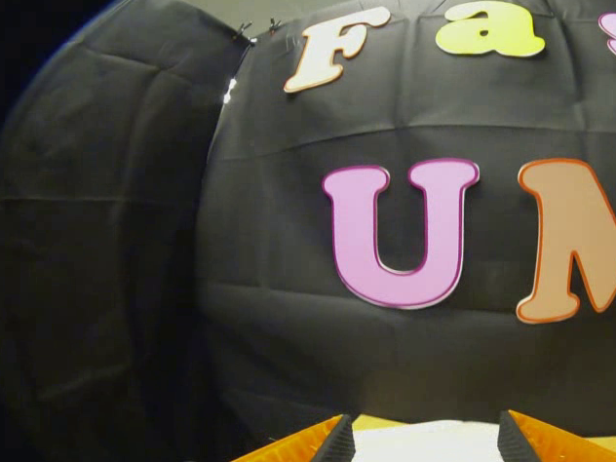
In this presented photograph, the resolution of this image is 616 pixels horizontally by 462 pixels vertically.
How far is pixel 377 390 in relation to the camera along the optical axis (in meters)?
0.552

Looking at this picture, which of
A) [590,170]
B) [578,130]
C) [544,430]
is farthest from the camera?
[578,130]

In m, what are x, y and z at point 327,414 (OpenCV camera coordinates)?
(0.009, 0.494, 0.629)

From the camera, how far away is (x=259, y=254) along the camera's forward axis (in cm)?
71.9

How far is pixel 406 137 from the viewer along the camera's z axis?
0.524 m

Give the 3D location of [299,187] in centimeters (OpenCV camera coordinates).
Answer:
(-2.2, -10.5, 66.4)

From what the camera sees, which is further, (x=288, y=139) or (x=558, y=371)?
(x=288, y=139)

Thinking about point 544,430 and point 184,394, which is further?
point 184,394

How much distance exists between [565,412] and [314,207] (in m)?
0.694

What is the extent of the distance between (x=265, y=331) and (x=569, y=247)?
67.1 cm

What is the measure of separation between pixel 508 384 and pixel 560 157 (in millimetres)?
472

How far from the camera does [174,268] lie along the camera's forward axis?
2.531 ft

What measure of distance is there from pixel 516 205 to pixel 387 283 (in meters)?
0.276

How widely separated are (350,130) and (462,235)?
331 mm

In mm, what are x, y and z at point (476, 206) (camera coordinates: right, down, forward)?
(266, -52, 443)

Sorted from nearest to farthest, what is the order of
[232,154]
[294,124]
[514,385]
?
1. [514,385]
2. [294,124]
3. [232,154]

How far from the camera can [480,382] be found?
16.87 inches

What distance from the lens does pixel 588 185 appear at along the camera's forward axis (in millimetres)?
307

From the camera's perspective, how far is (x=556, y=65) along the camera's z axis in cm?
36.0

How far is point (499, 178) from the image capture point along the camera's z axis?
419mm

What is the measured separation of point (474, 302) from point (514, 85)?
461mm

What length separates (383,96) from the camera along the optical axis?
1.852 ft

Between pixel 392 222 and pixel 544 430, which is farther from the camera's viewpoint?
pixel 392 222
